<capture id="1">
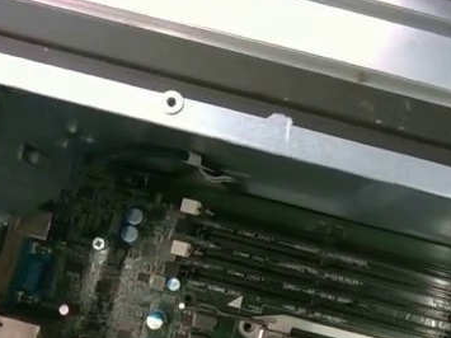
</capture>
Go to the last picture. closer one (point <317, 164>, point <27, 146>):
Point <317, 164>
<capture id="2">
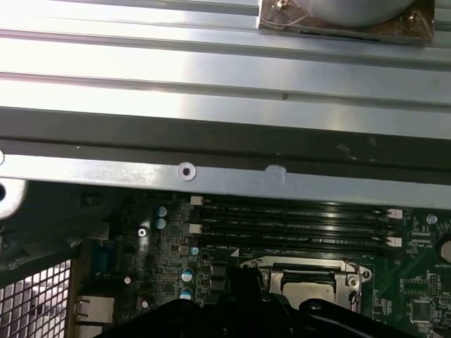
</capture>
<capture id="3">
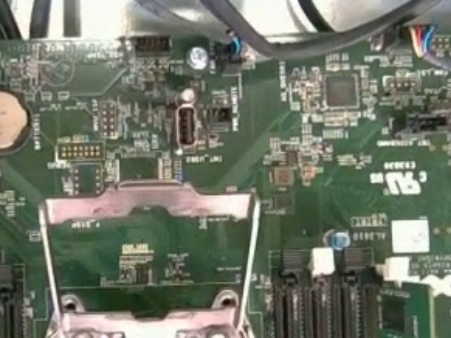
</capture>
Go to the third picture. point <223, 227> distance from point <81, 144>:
5.8cm
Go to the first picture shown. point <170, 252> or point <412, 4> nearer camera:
Point <170, 252>
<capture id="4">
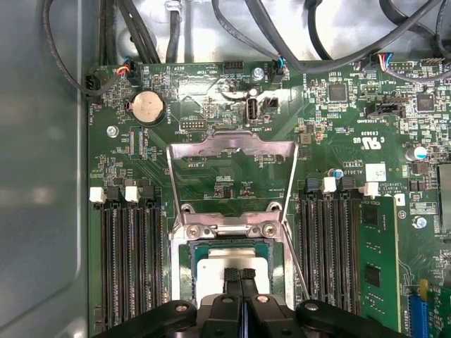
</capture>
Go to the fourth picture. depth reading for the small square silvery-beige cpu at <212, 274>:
16.5cm
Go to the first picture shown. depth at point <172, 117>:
10.8cm
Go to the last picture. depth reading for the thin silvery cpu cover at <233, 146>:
17.8cm
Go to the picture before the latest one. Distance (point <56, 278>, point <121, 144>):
5.2cm
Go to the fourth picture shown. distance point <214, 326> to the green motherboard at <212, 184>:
9.9cm
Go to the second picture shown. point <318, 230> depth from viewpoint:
21.8cm
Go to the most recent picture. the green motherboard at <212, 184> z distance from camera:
17.8cm
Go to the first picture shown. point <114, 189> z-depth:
25.7cm
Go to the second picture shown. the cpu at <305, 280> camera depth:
21.0cm
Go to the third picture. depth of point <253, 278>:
21.9cm
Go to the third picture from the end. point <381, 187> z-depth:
7.3cm
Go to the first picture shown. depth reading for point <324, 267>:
24.5cm
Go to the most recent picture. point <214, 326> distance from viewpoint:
8.7cm
